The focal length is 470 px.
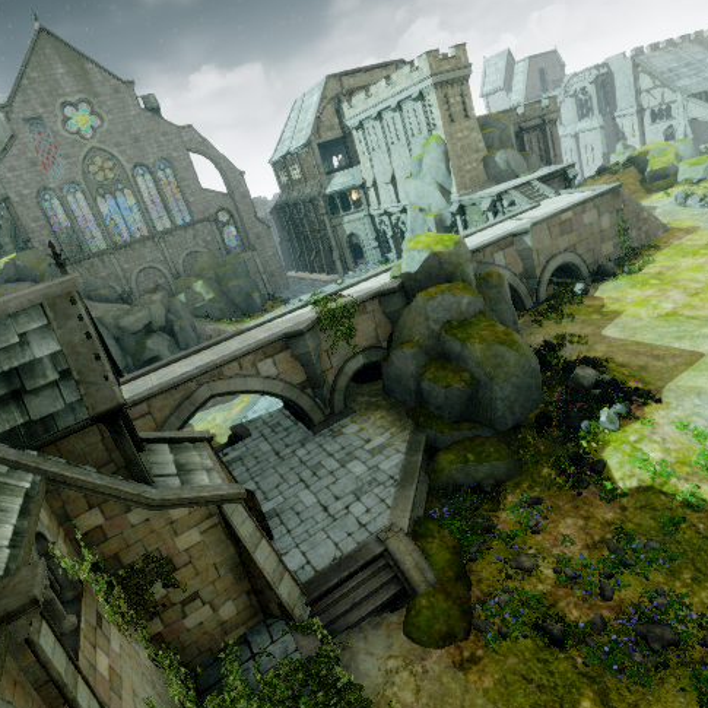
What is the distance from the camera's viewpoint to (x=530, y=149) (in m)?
43.1

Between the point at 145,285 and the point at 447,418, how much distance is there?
130 feet

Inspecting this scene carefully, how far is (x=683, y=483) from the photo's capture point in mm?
14132

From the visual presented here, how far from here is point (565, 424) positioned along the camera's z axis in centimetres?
1695

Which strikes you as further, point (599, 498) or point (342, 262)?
point (342, 262)

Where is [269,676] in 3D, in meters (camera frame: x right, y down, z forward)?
(-2.04, 7.65, 11.73)

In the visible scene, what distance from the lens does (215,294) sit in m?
46.5

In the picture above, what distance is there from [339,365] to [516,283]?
11811 mm

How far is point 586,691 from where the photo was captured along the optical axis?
10.8 m

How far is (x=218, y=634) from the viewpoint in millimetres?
12869

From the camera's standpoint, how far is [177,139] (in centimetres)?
4640

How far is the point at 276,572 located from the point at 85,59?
4967cm

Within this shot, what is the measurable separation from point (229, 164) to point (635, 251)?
130 ft

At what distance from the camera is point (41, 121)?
134 ft

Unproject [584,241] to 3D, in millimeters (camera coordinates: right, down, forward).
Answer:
(14397, -7121, 29100)

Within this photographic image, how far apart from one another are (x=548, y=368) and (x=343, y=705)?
1409 centimetres

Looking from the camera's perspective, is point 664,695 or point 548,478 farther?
point 548,478

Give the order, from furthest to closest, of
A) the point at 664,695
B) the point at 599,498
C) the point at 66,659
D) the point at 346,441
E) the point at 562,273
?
the point at 562,273, the point at 346,441, the point at 599,498, the point at 664,695, the point at 66,659

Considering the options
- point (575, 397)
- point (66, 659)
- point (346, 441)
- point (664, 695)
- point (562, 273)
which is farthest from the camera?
point (562, 273)

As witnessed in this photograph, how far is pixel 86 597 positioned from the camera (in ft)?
33.1

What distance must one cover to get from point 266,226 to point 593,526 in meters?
46.2

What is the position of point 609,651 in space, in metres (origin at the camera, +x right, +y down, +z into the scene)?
(5.79, 6.71, 11.32)
